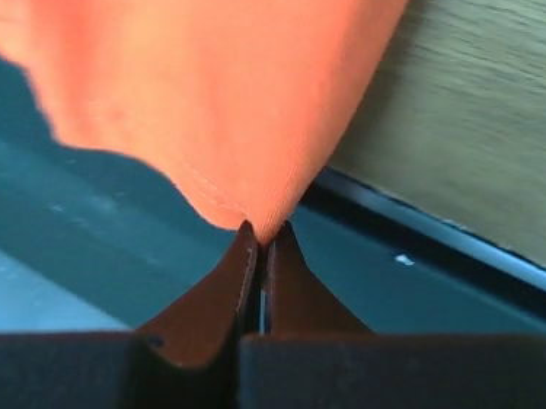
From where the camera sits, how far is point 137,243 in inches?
8.44

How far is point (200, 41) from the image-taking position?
0.132m

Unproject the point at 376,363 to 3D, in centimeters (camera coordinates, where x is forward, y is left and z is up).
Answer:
(3.3, -0.6, -0.9)

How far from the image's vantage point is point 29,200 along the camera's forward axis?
0.234m

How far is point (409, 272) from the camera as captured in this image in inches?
6.12

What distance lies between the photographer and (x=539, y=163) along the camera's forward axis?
0.114m

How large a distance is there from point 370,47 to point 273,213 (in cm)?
4.7

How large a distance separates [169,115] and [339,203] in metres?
0.051

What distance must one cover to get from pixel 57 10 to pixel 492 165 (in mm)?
114

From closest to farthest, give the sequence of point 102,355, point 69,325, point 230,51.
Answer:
point 102,355
point 230,51
point 69,325

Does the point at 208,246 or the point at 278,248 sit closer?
the point at 278,248

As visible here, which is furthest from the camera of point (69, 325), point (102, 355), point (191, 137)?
point (69, 325)

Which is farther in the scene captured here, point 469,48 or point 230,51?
point 230,51

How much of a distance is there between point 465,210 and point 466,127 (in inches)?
0.92

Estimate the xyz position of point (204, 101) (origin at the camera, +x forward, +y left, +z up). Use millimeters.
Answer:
(142, 17, 26)

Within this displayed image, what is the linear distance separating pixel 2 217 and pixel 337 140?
0.607 feet

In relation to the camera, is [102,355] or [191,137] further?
[191,137]

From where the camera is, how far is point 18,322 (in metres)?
0.343

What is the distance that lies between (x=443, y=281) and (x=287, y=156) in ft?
0.181

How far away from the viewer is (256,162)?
0.141 m

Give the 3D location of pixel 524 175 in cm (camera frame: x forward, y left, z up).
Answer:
(11.8, -5.3, 0.6)

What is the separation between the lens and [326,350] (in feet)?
0.112

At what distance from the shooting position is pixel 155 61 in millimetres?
145
